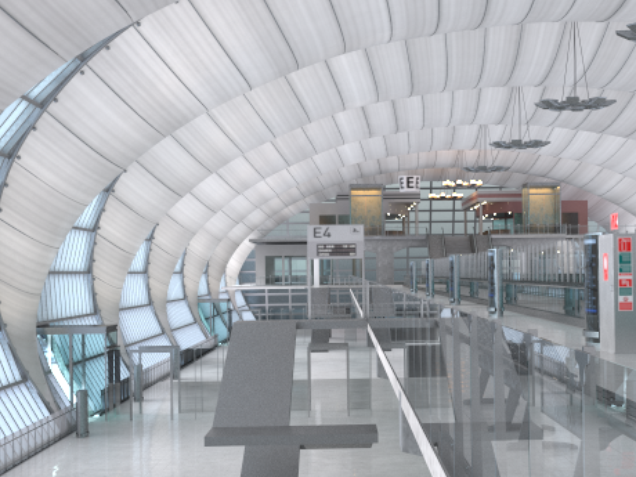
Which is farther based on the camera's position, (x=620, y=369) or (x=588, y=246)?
(x=588, y=246)

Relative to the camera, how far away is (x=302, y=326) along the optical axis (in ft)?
107

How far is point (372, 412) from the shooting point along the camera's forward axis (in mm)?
54457

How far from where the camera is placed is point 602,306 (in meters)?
19.0

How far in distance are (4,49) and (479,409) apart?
86.4 ft

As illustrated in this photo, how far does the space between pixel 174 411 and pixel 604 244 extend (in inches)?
1455

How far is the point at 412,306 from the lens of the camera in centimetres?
1117

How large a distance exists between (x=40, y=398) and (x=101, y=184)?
350 inches

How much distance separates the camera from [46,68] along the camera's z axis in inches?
1285

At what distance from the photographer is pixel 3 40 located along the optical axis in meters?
29.9

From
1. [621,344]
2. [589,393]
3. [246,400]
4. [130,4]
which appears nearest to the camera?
[589,393]

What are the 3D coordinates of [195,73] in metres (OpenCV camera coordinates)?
(-4.62, -6.25, 47.18)

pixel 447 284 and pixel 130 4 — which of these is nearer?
pixel 130 4

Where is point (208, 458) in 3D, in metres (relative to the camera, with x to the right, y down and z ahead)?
(-3.72, 7.49, 41.99)

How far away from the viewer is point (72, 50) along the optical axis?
3268 cm

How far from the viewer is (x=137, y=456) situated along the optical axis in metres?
42.7

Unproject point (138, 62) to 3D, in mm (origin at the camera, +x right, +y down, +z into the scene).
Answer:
(-6498, -6403, 45469)

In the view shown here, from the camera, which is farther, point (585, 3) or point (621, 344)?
point (585, 3)

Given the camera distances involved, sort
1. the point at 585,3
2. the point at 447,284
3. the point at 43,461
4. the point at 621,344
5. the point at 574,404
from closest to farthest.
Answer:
the point at 574,404 → the point at 621,344 → the point at 43,461 → the point at 585,3 → the point at 447,284

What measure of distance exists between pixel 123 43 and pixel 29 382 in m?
14.3

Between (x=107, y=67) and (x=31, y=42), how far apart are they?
14.5 m

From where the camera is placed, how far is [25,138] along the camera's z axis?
149 feet

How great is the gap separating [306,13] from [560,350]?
4355cm
